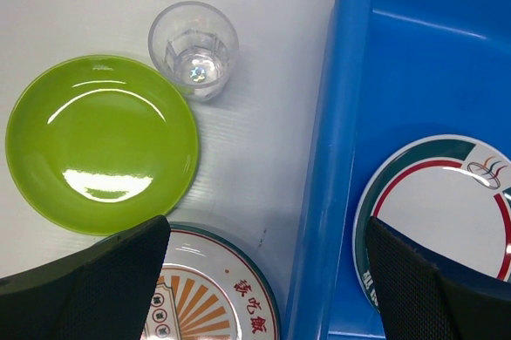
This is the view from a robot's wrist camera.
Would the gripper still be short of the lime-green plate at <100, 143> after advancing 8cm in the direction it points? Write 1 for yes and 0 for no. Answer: 1
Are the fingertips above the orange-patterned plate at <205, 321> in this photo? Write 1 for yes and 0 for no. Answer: 1
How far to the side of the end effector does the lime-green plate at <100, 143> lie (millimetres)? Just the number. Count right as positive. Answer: -150
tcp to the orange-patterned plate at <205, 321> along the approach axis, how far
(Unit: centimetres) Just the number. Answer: 1.7
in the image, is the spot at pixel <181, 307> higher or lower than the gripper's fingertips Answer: lower
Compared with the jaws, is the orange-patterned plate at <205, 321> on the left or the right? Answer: left
